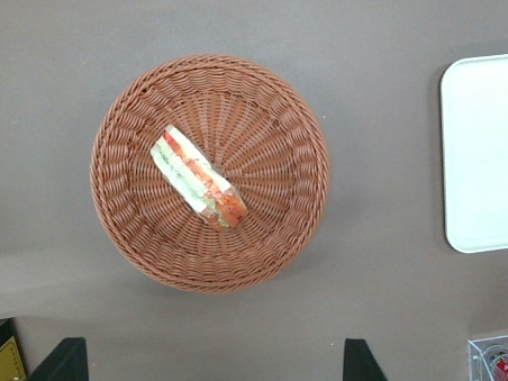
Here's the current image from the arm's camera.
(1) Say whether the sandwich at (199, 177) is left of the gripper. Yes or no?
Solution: yes
